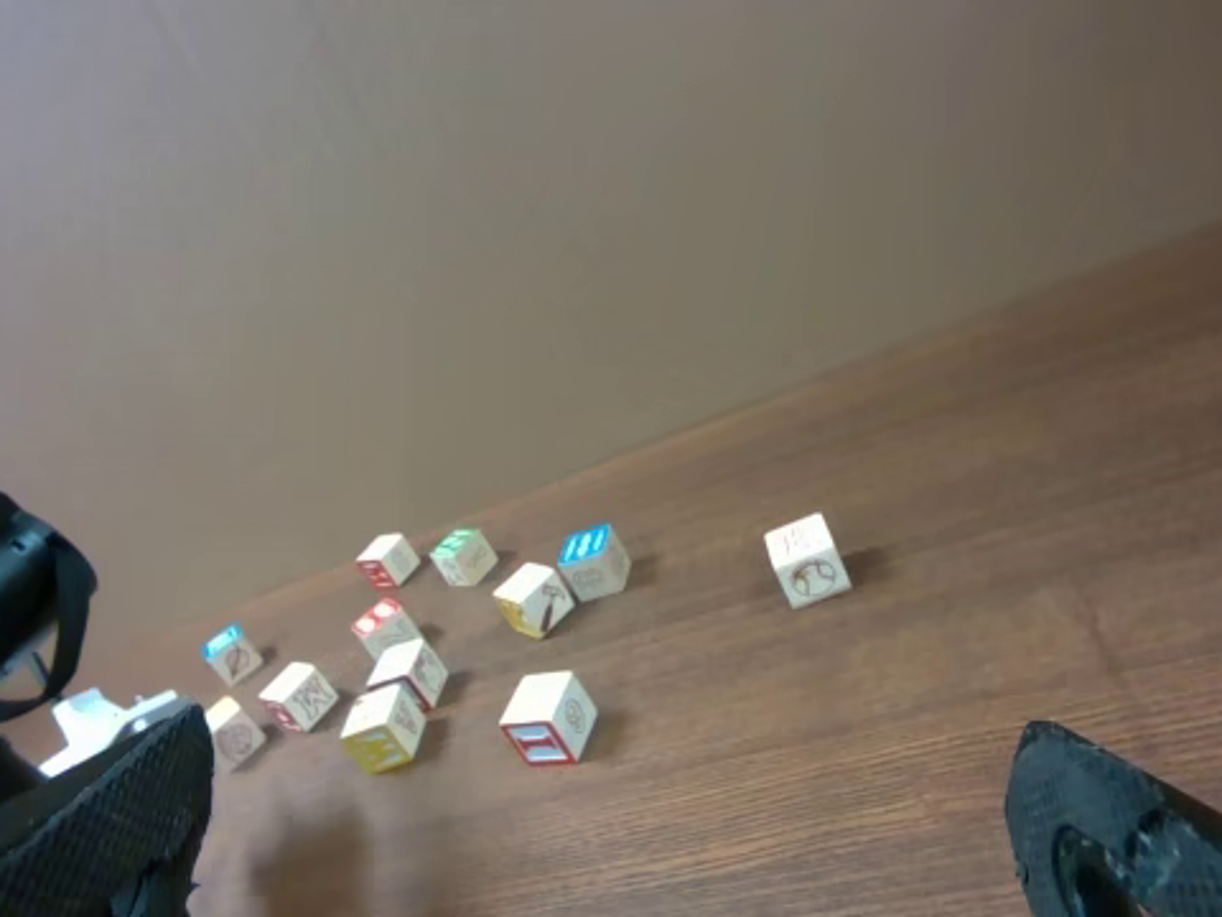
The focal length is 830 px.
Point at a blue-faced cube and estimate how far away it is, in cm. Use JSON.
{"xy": [594, 561], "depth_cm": 47.4}
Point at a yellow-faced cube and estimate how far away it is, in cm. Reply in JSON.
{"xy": [383, 727], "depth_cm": 42.3}
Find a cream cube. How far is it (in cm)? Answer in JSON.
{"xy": [548, 724], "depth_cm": 36.5}
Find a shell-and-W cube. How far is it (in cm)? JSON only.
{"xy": [535, 602], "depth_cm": 47.4}
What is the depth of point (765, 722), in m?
0.344
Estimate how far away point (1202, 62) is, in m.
0.500
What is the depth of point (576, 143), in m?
0.558
